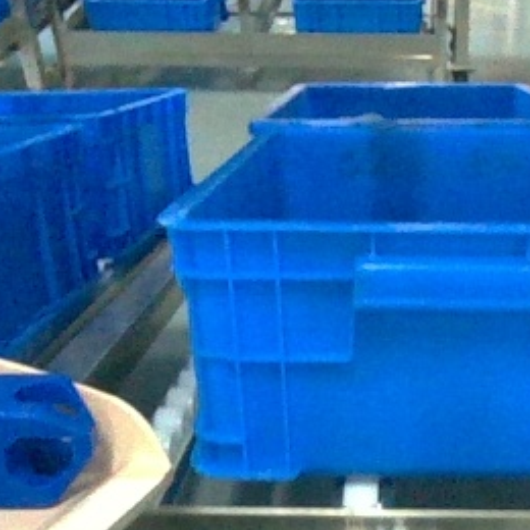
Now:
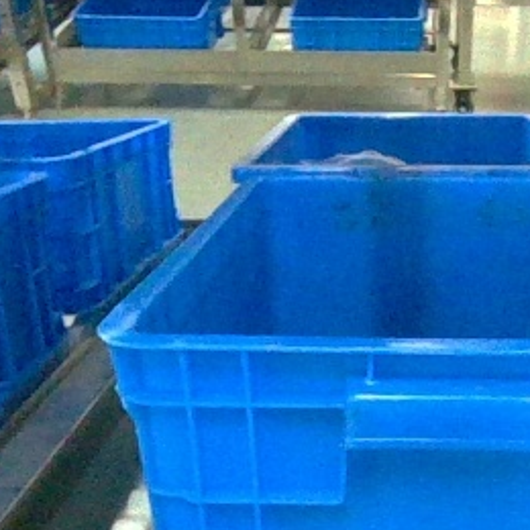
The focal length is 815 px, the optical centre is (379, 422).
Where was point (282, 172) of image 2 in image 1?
[293, 125]
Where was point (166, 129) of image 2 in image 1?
[182, 97]
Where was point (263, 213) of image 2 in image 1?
[279, 157]
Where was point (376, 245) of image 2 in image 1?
[376, 191]
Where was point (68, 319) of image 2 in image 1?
[100, 262]
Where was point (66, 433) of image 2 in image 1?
[109, 343]
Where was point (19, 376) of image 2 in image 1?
[61, 304]
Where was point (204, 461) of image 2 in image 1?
[240, 326]
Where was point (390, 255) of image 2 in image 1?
[389, 200]
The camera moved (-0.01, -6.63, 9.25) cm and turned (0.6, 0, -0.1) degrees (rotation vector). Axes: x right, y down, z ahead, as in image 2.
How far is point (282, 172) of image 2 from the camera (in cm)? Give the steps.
In image 1: (293, 125)
Lens distortion: small
Without the rotation = (293, 125) rotated by (-0.6, 0, 0.1) degrees = (294, 134)
Parallax in y = 134 - 172 = -38 px
Pixels from centre = 134 - 422 = -288 px
Depth = (focal length * move down - pixels from centre * move ahead) / parallax = (815 * (-6.63) - (-288) * 9.25) / (-38) = (-5403.45 - (-2664)) / (-38) = -2739.45 / (-38) = 72.1 cm
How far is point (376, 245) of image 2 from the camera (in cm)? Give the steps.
In image 1: (376, 191)
Lens distortion: small
Without the rotation = (376, 191) rotated by (-0.6, 0, 0.1) degrees = (376, 200)
Parallax in y = 200 - 245 = -45 px
Pixels from centre = 200 - 422 = -222 px
Depth = (focal length * move down - pixels from centre * move ahead) / parallax = (815 * (-6.63) - (-222) * 9.25) / (-45) = (-5403.45 - (-2053.5)) / (-45) = -3349.95 / (-45) = 74.4 cm
